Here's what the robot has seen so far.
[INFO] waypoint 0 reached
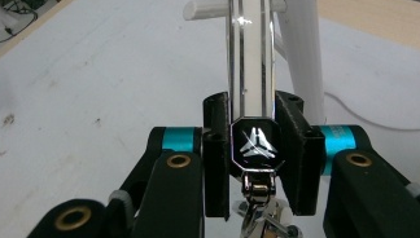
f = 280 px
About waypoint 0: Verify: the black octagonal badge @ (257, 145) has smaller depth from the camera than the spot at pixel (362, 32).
Yes.

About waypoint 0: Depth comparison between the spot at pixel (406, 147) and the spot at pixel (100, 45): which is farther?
Probably the spot at pixel (100, 45).

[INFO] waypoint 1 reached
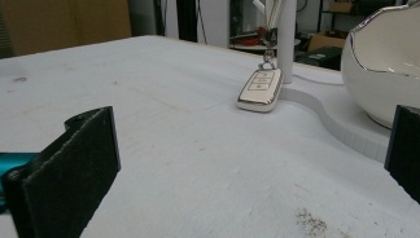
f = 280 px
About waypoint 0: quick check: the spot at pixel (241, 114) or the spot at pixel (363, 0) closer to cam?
Closer: the spot at pixel (241, 114)

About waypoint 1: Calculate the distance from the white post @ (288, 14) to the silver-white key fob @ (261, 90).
Best guess: 9 centimetres.

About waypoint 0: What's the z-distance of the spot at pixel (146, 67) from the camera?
That's 35 centimetres.

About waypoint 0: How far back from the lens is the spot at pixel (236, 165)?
About 9 centimetres.

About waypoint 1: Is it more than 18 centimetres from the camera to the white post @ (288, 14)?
Yes.

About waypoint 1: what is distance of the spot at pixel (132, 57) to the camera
Roughly 54 centimetres from the viewpoint.

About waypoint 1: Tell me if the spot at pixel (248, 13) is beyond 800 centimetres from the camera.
No.

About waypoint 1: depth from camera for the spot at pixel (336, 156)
The depth is 23 centimetres.

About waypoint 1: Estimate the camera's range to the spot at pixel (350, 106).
The camera is 28 centimetres from the spot at pixel (350, 106).

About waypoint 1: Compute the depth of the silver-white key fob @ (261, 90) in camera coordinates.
The camera is 32 centimetres from the silver-white key fob @ (261, 90).

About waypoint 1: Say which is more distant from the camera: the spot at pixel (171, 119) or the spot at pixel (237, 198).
The spot at pixel (171, 119) sits farther back.

